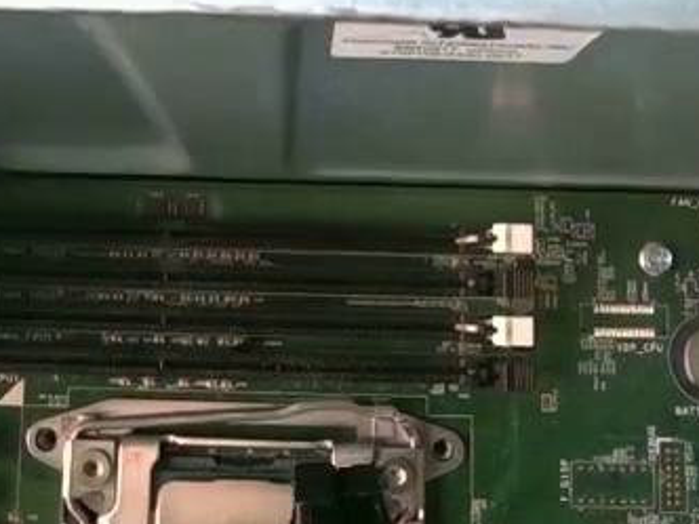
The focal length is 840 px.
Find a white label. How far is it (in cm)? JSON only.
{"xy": [358, 41], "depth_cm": 10.1}
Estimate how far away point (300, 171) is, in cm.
19.3
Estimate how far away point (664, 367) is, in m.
0.201
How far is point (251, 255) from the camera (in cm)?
20.2
